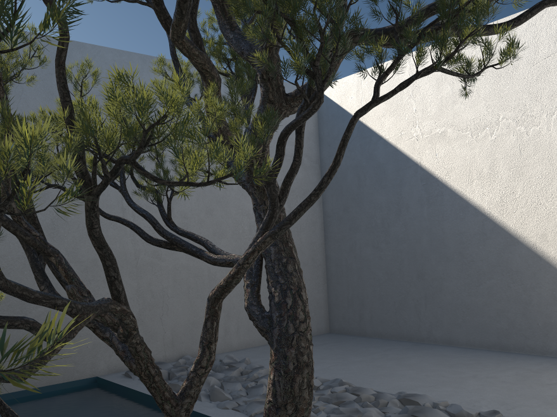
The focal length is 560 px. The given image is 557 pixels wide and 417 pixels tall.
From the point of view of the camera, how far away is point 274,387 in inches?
74.2

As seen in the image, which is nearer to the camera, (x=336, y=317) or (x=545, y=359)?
(x=545, y=359)

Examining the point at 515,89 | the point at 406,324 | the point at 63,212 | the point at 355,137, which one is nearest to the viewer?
the point at 63,212

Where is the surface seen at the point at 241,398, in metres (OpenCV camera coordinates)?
(-0.23, 1.20, 3.45)

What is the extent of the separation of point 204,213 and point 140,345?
3748mm

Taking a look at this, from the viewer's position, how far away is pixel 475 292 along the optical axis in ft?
16.0

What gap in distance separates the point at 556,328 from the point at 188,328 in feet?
10.0

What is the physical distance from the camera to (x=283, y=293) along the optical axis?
1.97m

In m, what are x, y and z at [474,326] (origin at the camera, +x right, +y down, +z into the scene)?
(1.71, 1.03, 4.89)

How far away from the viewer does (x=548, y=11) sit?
14.7 ft

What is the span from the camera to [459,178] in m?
5.03

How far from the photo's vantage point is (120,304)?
125 cm

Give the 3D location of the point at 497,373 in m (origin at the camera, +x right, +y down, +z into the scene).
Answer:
(1.54, 1.16, 3.91)

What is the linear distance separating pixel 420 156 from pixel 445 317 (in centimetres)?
151

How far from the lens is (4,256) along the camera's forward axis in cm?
410

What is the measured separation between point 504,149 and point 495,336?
1577mm

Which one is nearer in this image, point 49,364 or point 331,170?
point 331,170

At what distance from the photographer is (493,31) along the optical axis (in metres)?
1.73

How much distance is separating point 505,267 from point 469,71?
3556mm

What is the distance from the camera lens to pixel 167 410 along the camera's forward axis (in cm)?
163

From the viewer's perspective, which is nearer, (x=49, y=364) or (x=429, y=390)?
(x=429, y=390)

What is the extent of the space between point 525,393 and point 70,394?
315cm

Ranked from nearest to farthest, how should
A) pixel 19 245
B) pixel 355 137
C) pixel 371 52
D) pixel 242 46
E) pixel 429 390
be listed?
pixel 371 52, pixel 242 46, pixel 429 390, pixel 19 245, pixel 355 137
